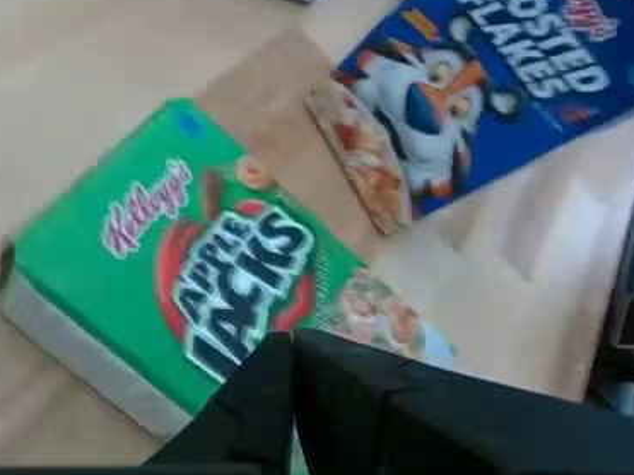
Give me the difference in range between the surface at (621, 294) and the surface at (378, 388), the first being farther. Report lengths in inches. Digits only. 10.5
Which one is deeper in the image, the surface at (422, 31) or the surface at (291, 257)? surface at (422, 31)
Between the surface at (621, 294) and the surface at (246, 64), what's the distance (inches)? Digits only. 9.7
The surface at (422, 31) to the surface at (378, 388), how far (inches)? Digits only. 6.5
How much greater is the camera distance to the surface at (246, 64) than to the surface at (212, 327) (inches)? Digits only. 4.0
